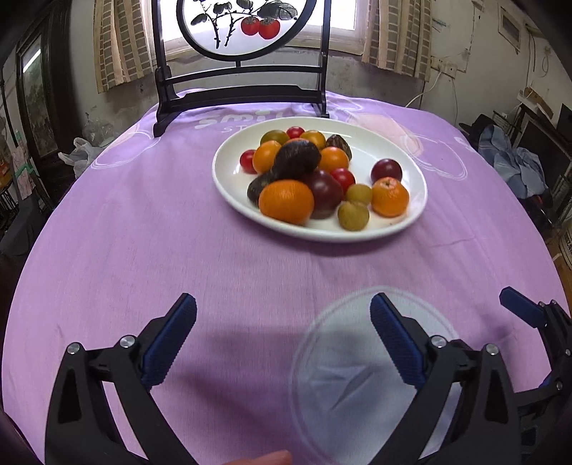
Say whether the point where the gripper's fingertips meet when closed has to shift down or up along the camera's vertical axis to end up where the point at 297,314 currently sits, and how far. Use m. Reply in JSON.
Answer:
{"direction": "down", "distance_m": 0.024}

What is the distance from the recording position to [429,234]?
0.210 metres

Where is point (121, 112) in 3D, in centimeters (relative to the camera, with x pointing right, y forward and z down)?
(-91.7, 84.8, -70.0)

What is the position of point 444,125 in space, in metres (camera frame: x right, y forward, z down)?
(0.456, 0.434, -0.309)

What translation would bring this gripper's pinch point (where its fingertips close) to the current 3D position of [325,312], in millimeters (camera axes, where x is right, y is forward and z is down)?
(33, 28, 24)

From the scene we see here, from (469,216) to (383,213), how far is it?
16.9 centimetres

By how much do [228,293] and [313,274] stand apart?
70 mm

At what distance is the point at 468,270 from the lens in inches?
7.02

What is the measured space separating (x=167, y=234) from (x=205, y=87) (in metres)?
1.014

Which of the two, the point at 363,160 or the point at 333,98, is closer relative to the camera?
the point at 363,160

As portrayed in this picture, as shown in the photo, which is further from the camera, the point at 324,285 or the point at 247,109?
the point at 247,109

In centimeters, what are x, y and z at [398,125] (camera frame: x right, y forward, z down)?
(24.5, 37.8, -23.6)

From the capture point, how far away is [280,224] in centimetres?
16.6

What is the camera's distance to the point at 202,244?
0.195 m

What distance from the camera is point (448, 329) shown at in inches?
5.54

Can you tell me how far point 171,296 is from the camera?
16.1 centimetres

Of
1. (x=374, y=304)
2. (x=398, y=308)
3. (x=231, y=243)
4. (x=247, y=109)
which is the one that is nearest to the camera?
(x=374, y=304)

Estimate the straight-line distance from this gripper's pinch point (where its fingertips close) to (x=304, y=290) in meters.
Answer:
0.044

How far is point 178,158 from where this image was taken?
0.285m

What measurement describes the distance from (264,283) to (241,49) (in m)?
0.424

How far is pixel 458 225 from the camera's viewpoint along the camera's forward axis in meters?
0.220

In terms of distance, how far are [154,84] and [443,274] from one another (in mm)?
1311

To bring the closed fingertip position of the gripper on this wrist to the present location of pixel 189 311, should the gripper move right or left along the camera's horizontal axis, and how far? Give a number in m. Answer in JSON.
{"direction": "left", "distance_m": 0.049}

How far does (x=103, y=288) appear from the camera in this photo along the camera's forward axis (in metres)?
0.156

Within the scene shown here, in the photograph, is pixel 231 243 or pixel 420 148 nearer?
pixel 231 243

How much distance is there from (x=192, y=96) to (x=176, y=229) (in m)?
0.359

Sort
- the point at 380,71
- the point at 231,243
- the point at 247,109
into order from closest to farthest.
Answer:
the point at 231,243 → the point at 247,109 → the point at 380,71
